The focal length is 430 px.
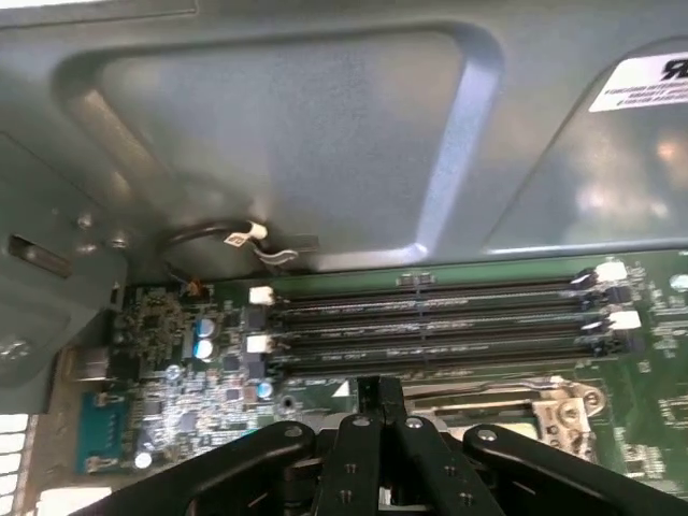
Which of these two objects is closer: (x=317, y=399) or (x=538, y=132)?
(x=538, y=132)

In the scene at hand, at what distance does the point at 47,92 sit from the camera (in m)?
0.085

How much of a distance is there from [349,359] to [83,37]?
14.5 cm

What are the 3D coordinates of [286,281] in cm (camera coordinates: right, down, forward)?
(-2.7, 0.8, 19.6)

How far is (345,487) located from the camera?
0.274ft

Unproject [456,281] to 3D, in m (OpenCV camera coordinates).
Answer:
(0.050, 0.008, 0.192)

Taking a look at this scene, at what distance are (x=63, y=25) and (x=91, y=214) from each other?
0.242 feet

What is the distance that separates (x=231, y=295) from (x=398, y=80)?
0.134 m

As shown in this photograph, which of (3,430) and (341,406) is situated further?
(341,406)

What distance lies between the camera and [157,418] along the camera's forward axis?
17.9cm

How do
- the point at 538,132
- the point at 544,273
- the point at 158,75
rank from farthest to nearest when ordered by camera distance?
the point at 544,273 → the point at 538,132 → the point at 158,75

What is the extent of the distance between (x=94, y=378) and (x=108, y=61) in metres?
0.126

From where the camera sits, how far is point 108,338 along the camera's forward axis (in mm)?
184

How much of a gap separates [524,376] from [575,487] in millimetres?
95

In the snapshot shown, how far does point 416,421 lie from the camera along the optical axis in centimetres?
11.9

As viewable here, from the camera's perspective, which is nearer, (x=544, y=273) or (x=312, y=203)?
(x=312, y=203)

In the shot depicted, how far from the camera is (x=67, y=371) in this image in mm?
162

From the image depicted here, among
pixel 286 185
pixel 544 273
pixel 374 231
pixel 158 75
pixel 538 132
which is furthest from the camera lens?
pixel 544 273

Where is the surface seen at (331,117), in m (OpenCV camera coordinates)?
(-0.003, -0.035, 0.103)

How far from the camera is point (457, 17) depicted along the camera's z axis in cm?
7.4

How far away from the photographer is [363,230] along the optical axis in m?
0.167

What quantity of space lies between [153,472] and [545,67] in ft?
0.631

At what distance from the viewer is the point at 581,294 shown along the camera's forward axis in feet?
0.600
